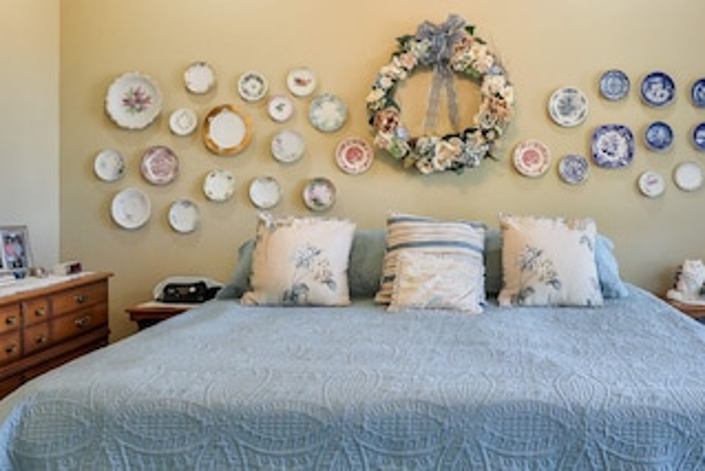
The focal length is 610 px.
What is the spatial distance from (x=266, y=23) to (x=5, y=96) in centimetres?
126

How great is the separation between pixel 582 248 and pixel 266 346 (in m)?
1.37

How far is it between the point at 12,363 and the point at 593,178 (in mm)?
2663

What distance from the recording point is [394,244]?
271cm

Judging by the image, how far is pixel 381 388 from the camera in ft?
4.94

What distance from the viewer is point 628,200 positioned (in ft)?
9.81

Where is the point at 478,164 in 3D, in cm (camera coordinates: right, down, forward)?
(67, -37, 308)

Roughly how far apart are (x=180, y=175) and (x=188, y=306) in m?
0.72

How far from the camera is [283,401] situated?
149 centimetres

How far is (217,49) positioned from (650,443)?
284 centimetres

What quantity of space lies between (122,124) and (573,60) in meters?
2.41

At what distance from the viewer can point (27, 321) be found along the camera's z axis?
2.64 meters

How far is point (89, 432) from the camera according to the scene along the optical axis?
153cm

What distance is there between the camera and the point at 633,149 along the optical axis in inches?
116

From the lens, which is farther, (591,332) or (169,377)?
(591,332)

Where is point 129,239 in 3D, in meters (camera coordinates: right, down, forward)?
(-1.15, 0.01, 3.50)

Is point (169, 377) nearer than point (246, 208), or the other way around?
point (169, 377)

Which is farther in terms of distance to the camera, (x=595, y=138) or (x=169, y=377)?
(x=595, y=138)

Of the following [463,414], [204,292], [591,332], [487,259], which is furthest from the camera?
[204,292]

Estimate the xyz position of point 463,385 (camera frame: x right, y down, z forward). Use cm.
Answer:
(28, 36, 147)

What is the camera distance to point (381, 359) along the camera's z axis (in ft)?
5.79

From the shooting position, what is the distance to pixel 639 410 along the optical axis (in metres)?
1.32

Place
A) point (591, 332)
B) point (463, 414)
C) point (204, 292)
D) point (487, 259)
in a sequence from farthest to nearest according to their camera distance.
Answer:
1. point (204, 292)
2. point (487, 259)
3. point (591, 332)
4. point (463, 414)
